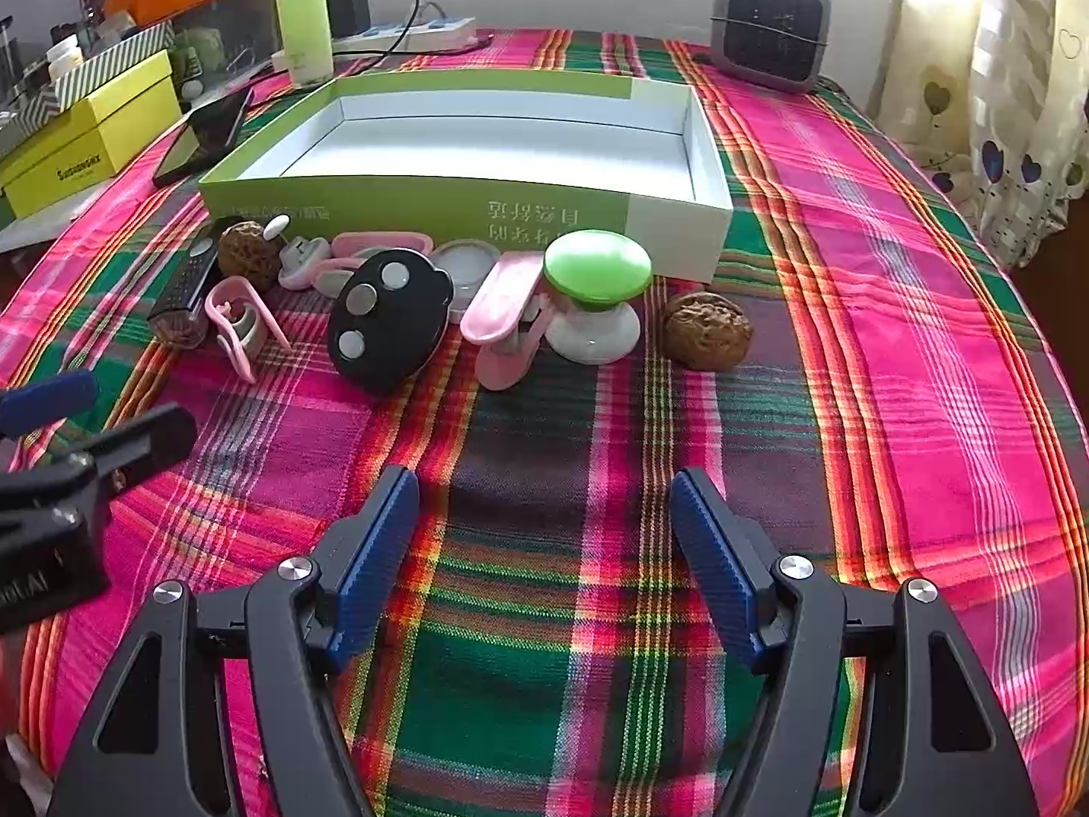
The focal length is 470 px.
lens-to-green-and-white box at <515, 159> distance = 23.7 centimeters
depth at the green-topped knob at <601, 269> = 13.6 centimeters
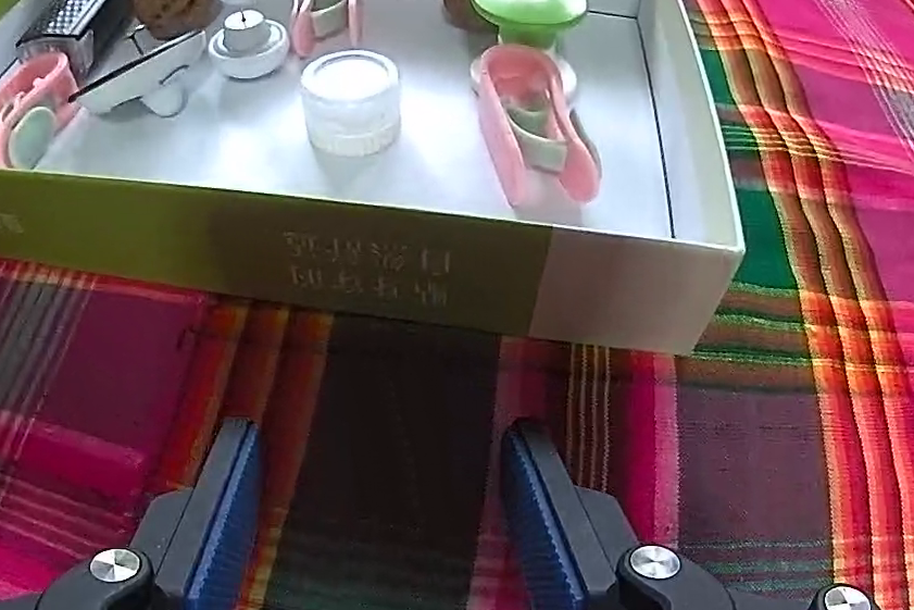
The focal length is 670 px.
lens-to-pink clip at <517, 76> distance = 17.2 centimeters
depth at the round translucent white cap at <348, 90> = 17.1 centimeters
